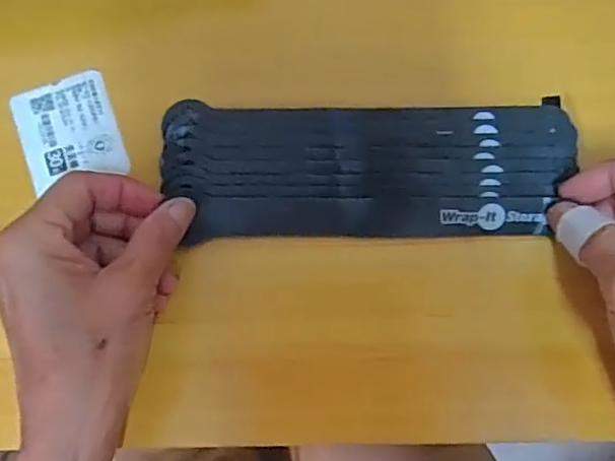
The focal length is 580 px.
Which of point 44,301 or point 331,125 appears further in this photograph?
point 331,125

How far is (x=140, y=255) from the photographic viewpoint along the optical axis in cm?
24.1

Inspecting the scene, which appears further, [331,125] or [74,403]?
[331,125]

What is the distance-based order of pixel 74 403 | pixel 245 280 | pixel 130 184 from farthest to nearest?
pixel 245 280 > pixel 130 184 > pixel 74 403

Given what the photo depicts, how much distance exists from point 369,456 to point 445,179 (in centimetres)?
21.6

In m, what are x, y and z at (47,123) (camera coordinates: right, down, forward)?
(-0.134, -0.055, 0.296)

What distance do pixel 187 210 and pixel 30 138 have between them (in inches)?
3.77

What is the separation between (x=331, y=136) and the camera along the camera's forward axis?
290 millimetres

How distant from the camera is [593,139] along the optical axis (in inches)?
11.37

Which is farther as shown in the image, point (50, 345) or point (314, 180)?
point (314, 180)

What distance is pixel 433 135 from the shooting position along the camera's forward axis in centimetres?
28.7

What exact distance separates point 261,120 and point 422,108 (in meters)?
0.08

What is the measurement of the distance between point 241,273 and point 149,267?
6.0 cm

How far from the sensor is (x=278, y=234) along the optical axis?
0.963 feet

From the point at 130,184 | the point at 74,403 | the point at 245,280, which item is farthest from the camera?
the point at 245,280

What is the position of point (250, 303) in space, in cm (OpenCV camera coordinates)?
(-2.9, 3.7, 29.5)

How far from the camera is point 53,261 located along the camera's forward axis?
22.6 centimetres

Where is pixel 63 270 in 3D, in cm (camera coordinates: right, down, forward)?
(-9.6, 1.6, 22.6)

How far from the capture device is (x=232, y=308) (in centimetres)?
29.3

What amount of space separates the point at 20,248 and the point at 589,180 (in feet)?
0.80

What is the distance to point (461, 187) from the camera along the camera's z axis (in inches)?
11.06

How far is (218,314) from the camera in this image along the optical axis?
0.29m

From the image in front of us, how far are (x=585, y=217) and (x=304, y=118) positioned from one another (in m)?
0.14
